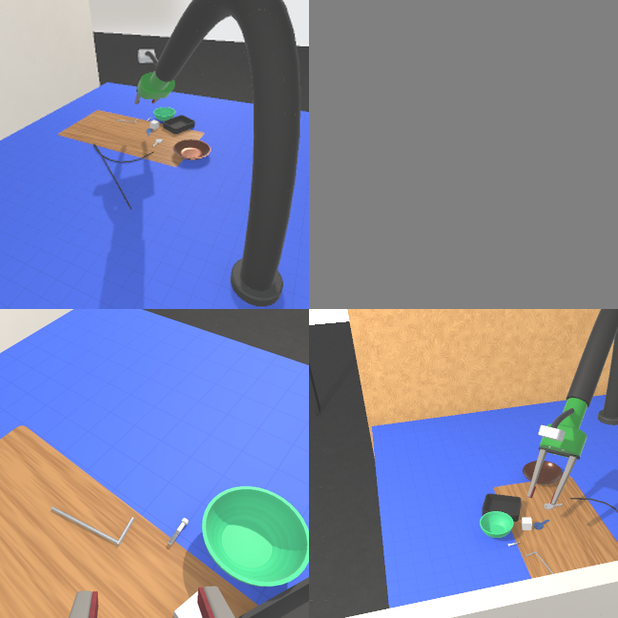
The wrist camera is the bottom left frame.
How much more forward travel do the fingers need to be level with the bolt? 114 millimetres from the fingertips.
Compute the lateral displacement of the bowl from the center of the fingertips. Close to 106 millimetres right.
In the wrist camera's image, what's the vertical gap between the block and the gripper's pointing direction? Just 56 millimetres down.
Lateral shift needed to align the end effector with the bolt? Something like 38 millimetres right.
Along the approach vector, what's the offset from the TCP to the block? About 51 millimetres along the axis.
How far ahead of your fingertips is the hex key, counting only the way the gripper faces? Something like 125 millimetres.
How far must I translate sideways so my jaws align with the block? Roughly 34 millimetres right for the block.
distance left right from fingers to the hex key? Maybe 40 millimetres left.
